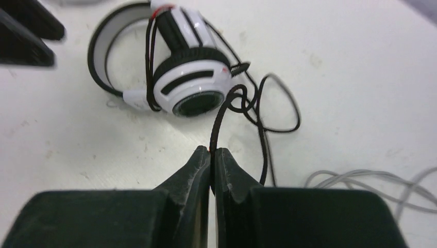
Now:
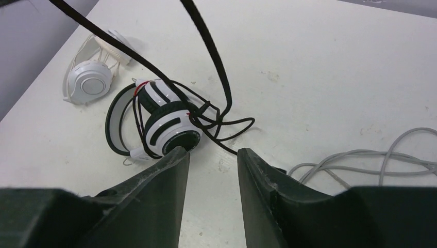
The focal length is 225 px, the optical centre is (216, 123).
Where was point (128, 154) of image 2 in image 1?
[116, 93]
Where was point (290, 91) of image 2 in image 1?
[330, 85]
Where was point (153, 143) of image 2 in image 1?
[165, 93]
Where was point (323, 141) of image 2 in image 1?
[350, 151]
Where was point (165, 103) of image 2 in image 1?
[197, 44]
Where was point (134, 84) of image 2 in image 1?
[146, 2]
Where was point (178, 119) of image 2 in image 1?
[210, 73]
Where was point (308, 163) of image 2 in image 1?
[331, 172]
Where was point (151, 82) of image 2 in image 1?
[182, 9]
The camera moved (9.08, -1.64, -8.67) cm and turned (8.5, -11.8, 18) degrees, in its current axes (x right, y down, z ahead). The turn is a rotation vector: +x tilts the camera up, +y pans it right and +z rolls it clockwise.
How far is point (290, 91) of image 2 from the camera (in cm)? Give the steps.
Match in image 1: (330, 85)
Lens distortion: small
With the camera's turn undone = (330, 85) rotated by (-8.5, 11.8, -18) degrees = (376, 71)
Shift in x = 376 - 290 = 86 px
Pixels from centre = 376 - 216 = 160 px
Depth = (focal length * move right - pixels from centre * move ahead) / shift = (225 * 9.08 - 160 * (-8.67)) / 86 = (2043 - (-1387.2)) / 86 = 3430.2 / 86 = 39.9 cm
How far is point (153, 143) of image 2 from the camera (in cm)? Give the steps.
Match in image 1: (165, 93)
Lens distortion: small
With the camera's turn undone = (165, 93) rotated by (-8.5, 11.8, -18) degrees = (210, 136)
Shift in x = 210 - 153 = 57 px
Pixels from centre = 210 - 216 = -6 px
Depth = (focal length * move right - pixels from centre * move ahead) / shift = (225 * 9.08 - (-6) * (-8.67)) / 57 = (2043 - 52.02) / 57 = 1990.98 / 57 = 34.9 cm
